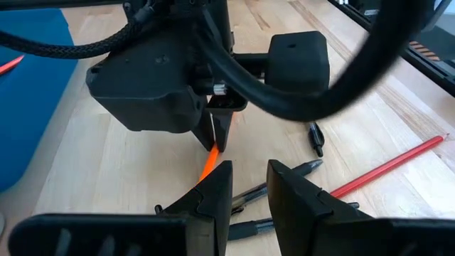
Which way the blue bin at pixel (x=33, y=82) moves to reach the red pencil at pixel (x=394, y=163), left or right in the image: right.
The vertical direction in the image that takes the gripper away from the blue bin at pixel (x=33, y=82) is down.
For the red pencil at pixel (x=394, y=163) versus the blue bin at pixel (x=33, y=82) in the camera frame, the vertical direction is down.
